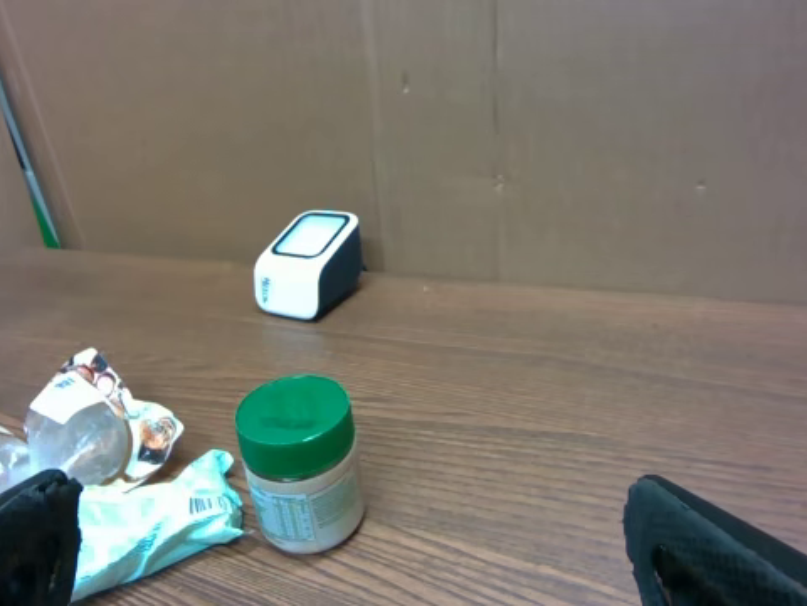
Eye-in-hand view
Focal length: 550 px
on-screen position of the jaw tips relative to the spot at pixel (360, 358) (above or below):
Below.
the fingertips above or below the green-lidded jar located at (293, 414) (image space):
Below.
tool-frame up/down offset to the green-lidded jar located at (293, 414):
0.113 m down.
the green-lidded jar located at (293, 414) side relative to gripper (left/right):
Left.
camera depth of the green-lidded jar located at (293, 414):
0.303 m.
